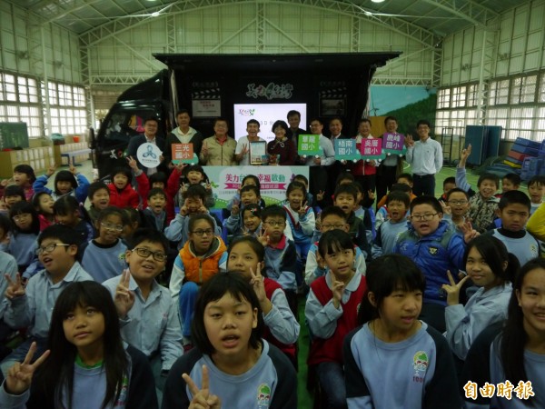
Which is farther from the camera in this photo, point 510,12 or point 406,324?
point 510,12

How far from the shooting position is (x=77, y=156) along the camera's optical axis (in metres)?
19.2

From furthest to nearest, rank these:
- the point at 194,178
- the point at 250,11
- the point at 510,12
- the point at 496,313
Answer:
the point at 250,11, the point at 510,12, the point at 194,178, the point at 496,313

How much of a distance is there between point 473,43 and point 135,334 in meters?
22.0

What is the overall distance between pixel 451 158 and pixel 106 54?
19022mm

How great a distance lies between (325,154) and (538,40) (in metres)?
14.0

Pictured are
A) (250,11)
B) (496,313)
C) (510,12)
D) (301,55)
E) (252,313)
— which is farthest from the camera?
(250,11)

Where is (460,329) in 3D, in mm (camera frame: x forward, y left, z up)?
(2154, -1010, -672)

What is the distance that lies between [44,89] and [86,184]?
53.7ft

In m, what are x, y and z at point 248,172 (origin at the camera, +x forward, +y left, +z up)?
(5.41, 0.33, 0.44)

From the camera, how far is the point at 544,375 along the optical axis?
5.45 feet

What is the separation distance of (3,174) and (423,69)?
21.2m

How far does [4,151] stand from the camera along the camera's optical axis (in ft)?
44.7

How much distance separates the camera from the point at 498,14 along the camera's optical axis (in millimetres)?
17641

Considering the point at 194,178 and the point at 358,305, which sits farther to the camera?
the point at 194,178

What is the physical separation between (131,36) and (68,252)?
22.4 metres

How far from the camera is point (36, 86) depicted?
59.8 ft

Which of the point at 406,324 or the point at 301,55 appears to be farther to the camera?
the point at 301,55

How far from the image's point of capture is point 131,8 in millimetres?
20562

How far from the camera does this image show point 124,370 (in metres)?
1.79

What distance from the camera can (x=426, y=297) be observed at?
3059mm

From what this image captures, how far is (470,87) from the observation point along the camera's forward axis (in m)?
19.7

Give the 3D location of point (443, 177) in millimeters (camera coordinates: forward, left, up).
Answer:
(14664, -6273, 982)
